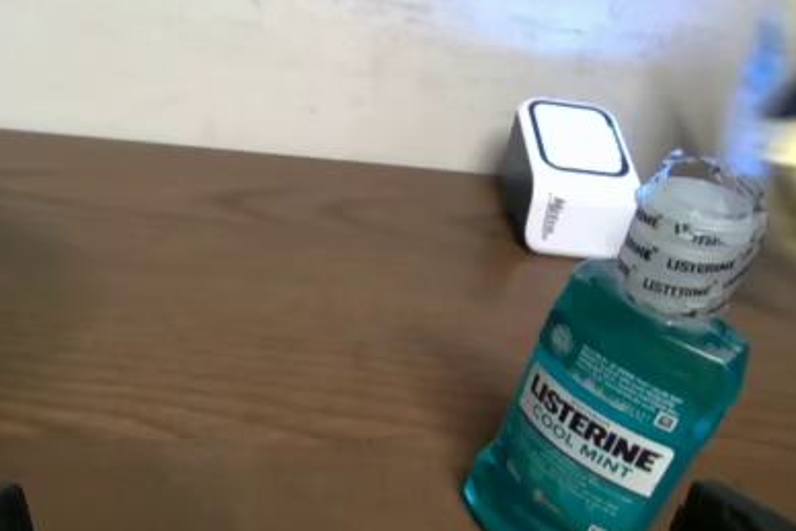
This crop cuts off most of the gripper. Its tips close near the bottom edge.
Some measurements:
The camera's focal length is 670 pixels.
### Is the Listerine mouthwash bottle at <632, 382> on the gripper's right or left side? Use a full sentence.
From the hand's current position, the Listerine mouthwash bottle at <632, 382> is to the right.

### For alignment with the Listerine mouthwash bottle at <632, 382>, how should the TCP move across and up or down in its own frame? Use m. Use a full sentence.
Move the gripper 0.095 m to the right and 0.053 m down.

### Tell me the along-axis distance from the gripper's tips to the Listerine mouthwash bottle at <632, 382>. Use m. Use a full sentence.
Projected onto the approach axis, the distance from the fingertips to the Listerine mouthwash bottle at <632, 382> comes to 0.112 m.

